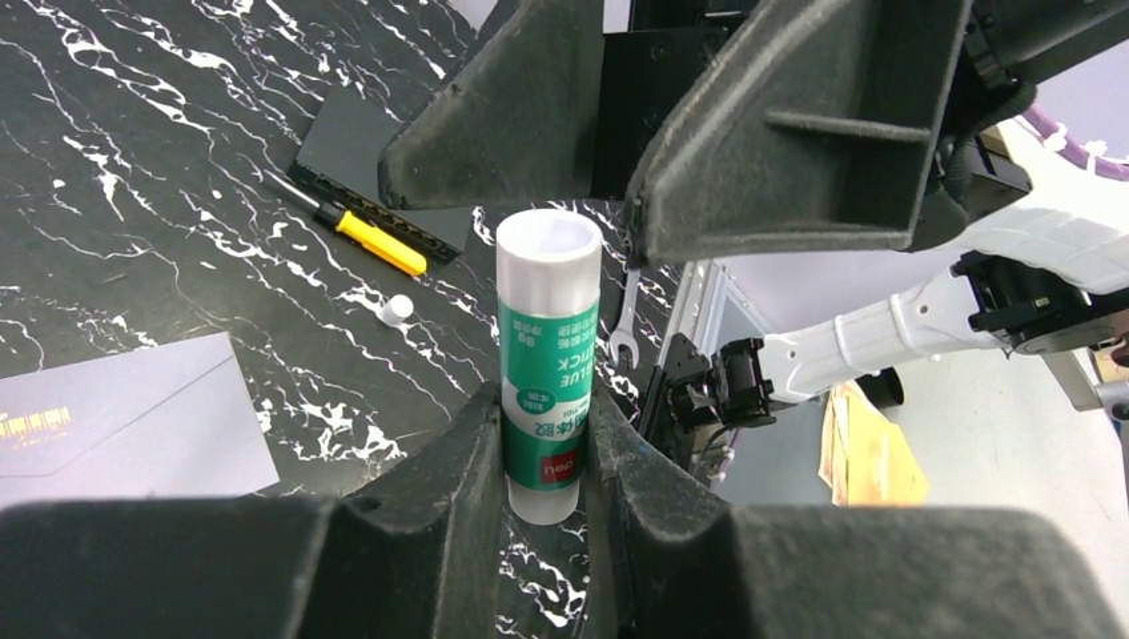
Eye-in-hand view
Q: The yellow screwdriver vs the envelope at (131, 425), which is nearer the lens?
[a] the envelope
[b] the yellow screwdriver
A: [a] the envelope
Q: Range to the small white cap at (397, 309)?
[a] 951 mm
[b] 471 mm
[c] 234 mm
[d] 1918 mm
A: [b] 471 mm
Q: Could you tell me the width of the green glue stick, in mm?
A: 18 mm.
